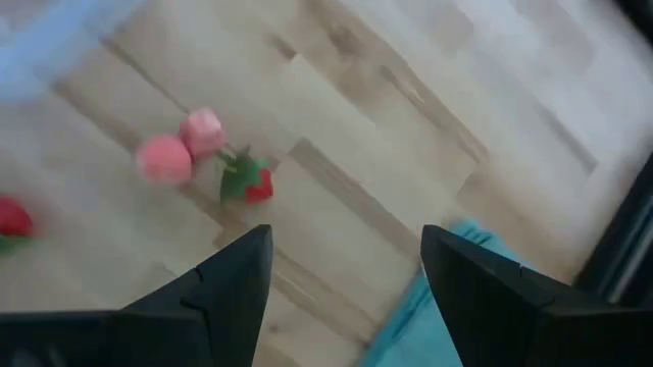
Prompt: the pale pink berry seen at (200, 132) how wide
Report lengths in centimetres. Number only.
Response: 2.6

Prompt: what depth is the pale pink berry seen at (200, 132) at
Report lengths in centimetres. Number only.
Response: 20.8

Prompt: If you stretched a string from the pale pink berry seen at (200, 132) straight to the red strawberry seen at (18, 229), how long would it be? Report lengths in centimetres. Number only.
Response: 11.6

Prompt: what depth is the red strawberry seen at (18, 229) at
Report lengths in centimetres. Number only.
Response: 18.9

